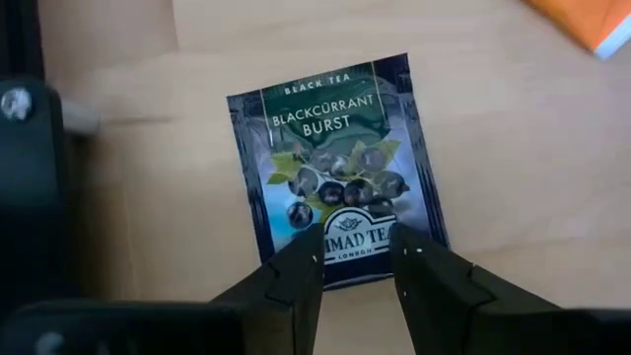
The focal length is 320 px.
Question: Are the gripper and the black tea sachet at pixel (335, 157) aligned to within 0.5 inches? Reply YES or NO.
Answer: NO.

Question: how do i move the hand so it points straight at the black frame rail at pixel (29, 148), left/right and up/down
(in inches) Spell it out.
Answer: Left by four inches; up by one inch.

